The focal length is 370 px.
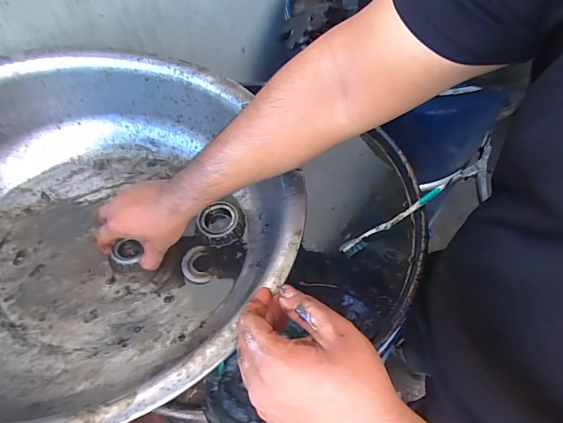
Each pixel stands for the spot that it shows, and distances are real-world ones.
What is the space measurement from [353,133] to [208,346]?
246mm

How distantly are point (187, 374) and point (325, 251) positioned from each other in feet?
0.90

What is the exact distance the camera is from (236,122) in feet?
1.30

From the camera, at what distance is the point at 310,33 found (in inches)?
28.26

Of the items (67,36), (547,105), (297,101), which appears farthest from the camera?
(67,36)

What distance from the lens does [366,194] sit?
0.58 m

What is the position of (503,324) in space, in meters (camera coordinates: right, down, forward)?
(0.179, 0.091, 0.283)

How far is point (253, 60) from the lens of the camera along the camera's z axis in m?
0.94

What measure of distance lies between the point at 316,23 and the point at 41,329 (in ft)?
2.21

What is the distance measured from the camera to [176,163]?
629 mm

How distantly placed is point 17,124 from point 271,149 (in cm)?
43.3

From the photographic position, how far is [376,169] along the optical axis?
0.60m

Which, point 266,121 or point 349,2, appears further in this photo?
point 349,2

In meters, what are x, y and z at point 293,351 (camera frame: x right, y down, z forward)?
(0.008, 0.091, 0.239)

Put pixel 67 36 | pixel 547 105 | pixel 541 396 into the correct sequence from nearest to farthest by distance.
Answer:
pixel 547 105 → pixel 541 396 → pixel 67 36

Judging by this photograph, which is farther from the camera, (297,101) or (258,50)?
(258,50)

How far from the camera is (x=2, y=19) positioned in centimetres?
53.6

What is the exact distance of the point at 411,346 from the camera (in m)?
0.58

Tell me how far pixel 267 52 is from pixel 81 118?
20.24 inches

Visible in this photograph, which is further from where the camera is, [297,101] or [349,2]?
[349,2]

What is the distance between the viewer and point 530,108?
0.23 metres

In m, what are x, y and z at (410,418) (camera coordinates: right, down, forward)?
(0.082, 0.130, 0.226)

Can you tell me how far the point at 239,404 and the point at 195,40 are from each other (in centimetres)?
71.5
